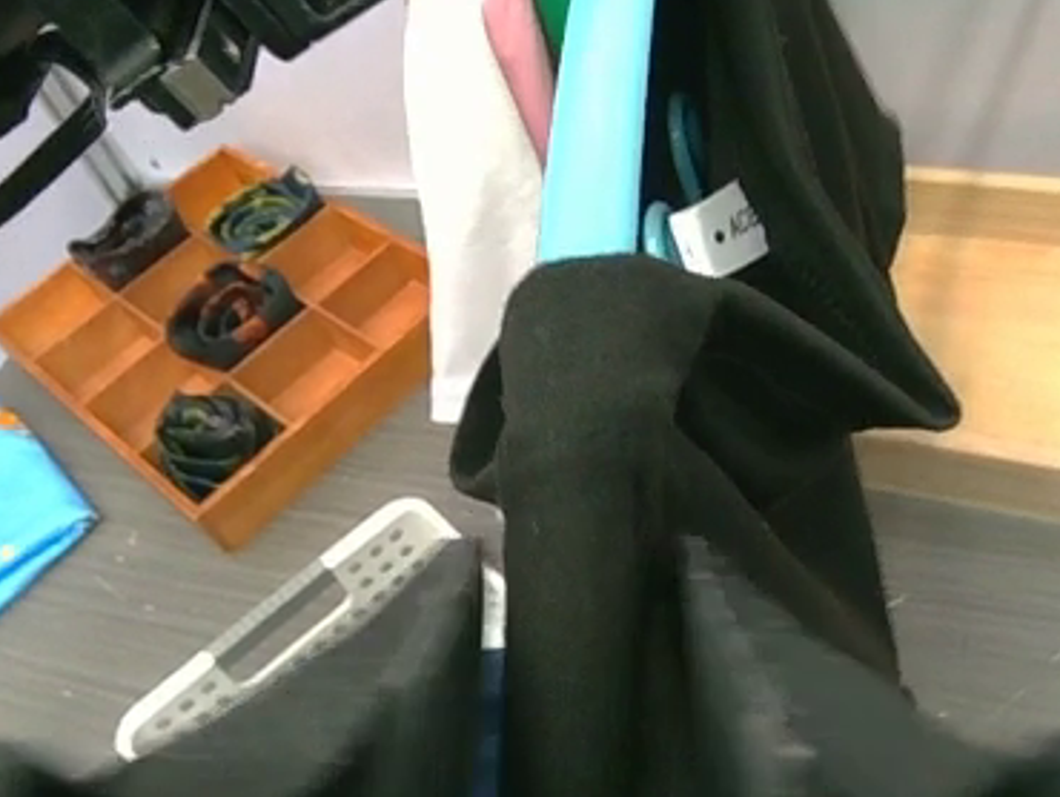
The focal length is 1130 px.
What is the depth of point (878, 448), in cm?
65.8
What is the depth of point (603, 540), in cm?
11.5
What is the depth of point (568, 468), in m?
0.116
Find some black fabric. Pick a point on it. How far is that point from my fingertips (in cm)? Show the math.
Where the fingertips would meet: pixel (578, 566), depth ~ 14.9 cm
Black fabric: pixel (141, 230), depth ~ 92.3 cm
Forward = object depth - fingertip depth = 92.3 - 14.9 = 77.4 cm
Right of the fingertips ~ -37.1 cm
Down from the fingertips ~ -18.3 cm
Total distance = sqrt(forward**2 + right**2 + down**2) = sqrt(77.4**2 + (-37.1)**2 + (-18.3)**2) = 87.8 cm
